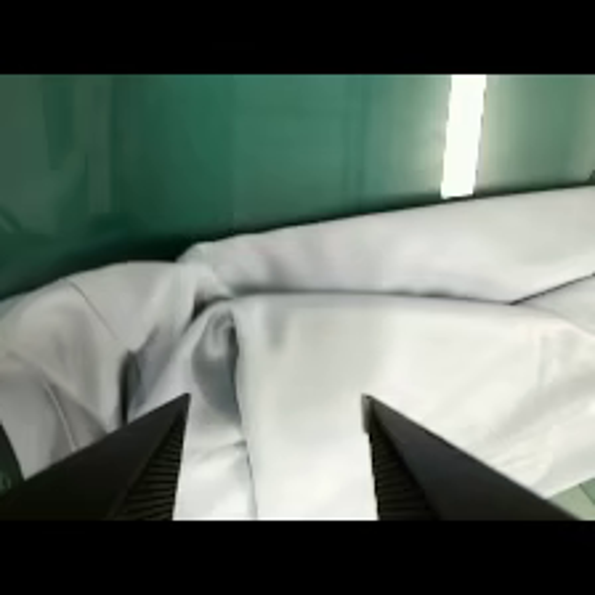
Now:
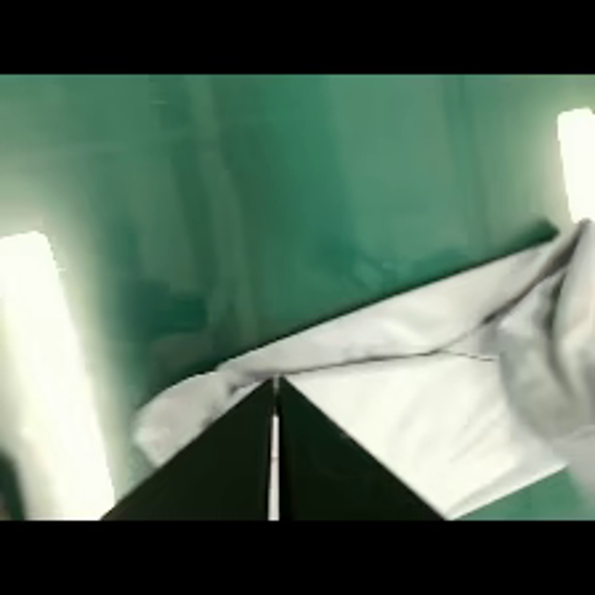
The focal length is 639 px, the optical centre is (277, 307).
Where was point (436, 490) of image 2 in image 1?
[502, 450]
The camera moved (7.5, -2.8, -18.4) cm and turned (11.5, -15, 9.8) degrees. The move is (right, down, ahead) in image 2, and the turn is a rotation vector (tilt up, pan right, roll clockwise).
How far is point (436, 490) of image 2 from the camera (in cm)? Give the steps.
Same point in image 1: (502, 450)
Lens distortion: small
With the camera's turn undone = (502, 450) rotated by (-11.5, 15, -9.8) degrees = (779, 560)
Shift in x = 779 - 436 = 343 px
Pixels from centre = 779 - 277 = 502 px
Depth = (focal length * move right - pixels from centre * move ahead) / shift = (639 * 7.5 - 502 * (-18.4)) / 343 = (4792.5 - (-9236.8)) / 343 = 14029.3 / 343 = 40.9 cm
